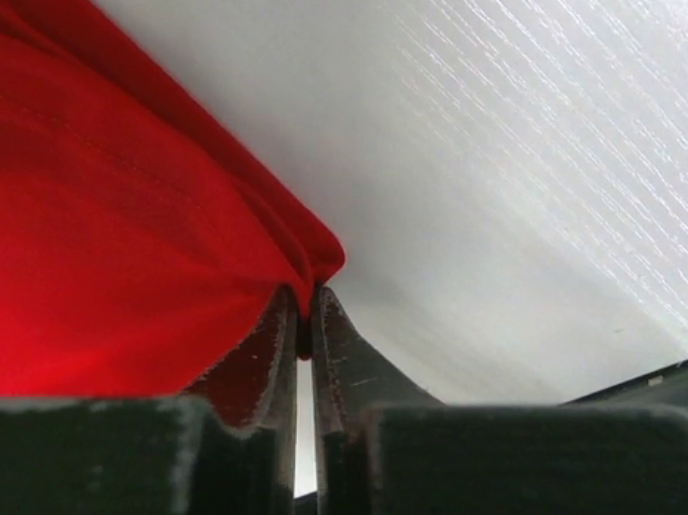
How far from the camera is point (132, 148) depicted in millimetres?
122

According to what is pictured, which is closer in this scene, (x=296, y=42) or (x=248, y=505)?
(x=248, y=505)

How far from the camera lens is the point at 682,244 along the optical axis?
12.5cm

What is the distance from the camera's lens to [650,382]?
0.533ft

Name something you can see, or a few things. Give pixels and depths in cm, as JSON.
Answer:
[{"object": "red cloth", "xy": [25, 204], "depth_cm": 13.4}]

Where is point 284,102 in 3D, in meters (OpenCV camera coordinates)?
(-0.012, -0.030, 0.111)

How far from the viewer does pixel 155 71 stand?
0.109 metres

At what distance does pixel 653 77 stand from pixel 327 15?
56mm

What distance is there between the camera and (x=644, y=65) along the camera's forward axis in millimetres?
98

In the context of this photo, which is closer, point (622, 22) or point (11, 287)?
point (622, 22)

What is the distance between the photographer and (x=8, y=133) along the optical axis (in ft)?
0.402

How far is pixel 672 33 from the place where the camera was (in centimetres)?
9.3

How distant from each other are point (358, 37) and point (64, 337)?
0.122m

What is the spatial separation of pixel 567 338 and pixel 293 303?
7.1cm

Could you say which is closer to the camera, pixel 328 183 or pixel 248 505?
pixel 248 505

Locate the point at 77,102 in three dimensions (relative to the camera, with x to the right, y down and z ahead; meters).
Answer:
(-0.056, -0.032, 0.116)

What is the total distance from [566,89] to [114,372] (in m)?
0.144

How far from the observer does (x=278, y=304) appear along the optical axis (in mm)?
127
